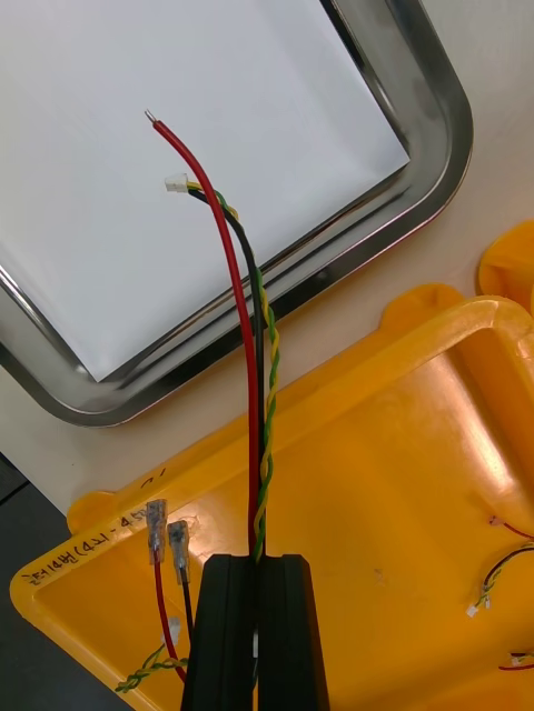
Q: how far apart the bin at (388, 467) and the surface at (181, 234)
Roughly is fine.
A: 19 cm
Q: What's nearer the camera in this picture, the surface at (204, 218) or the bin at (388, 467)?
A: the surface at (204, 218)
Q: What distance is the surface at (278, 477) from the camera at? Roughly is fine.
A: 29 cm
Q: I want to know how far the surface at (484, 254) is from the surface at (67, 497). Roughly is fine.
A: 30 cm
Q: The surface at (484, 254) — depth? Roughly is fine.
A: 24 cm
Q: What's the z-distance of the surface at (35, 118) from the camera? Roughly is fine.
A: 22 cm
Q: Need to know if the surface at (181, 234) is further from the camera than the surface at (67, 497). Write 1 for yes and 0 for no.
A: 0
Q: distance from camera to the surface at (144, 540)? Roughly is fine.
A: 31 cm
